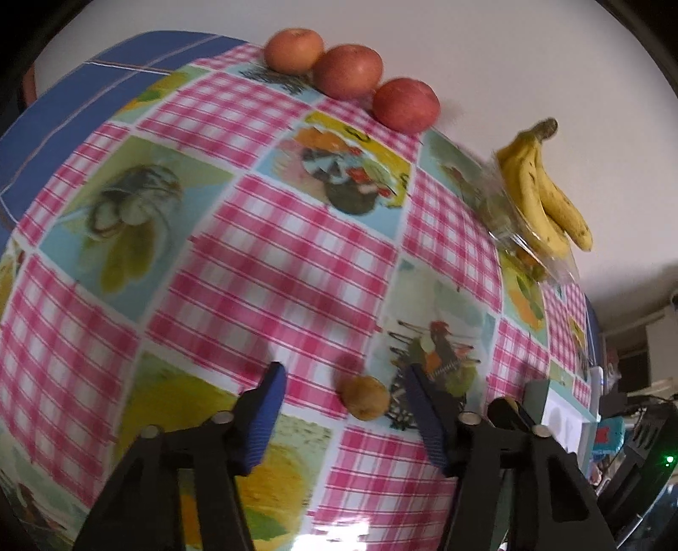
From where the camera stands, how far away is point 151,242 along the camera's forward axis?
12.0 cm

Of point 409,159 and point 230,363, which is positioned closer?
point 230,363

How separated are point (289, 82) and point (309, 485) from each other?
1.189 feet

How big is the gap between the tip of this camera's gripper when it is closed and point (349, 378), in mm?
22

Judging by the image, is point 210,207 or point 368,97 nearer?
point 210,207

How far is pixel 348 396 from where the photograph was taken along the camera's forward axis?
134 millimetres

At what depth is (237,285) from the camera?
13.7 centimetres

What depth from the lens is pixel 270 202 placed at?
158 mm

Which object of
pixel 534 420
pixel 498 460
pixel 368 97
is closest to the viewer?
pixel 498 460

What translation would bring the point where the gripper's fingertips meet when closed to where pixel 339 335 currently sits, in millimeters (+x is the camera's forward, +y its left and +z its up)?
(23, 2, 13)

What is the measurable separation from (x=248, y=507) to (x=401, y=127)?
354 mm

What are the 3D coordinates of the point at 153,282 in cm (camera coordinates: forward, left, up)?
(11.6, 10.5, 0.9)

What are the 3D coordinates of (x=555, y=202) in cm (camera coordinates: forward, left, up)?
(21.8, -25.4, 11.4)

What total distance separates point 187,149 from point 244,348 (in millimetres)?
150

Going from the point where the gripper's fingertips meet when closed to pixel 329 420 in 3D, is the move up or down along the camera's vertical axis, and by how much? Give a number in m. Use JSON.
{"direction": "down", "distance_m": 0.034}

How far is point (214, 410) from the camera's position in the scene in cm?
11.3

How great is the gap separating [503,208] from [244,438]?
0.285m

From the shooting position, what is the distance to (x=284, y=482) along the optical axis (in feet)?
0.372

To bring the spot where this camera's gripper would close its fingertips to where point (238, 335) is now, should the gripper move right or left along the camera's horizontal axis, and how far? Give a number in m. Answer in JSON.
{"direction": "left", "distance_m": 0.055}

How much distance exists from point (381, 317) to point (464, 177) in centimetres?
24.3

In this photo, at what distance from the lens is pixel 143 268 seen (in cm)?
11.5

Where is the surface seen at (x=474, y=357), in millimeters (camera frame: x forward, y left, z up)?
(193, -109, -49)

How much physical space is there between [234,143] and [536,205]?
0.922ft

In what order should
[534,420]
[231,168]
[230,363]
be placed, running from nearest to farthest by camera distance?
[230,363], [231,168], [534,420]

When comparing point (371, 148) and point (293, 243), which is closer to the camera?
point (293, 243)

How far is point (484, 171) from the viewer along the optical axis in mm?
252

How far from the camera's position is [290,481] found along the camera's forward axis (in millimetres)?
115
